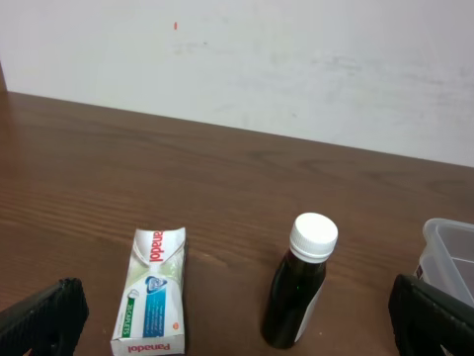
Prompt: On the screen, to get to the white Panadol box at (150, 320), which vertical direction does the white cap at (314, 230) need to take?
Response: Down.

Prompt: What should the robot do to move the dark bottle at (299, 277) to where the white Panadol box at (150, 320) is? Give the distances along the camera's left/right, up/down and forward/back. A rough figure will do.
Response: Left: 106mm, down: 36mm and forward: 13mm.

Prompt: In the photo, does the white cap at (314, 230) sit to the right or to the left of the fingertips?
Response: Right.

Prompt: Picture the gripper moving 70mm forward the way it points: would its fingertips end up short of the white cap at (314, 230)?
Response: Yes.

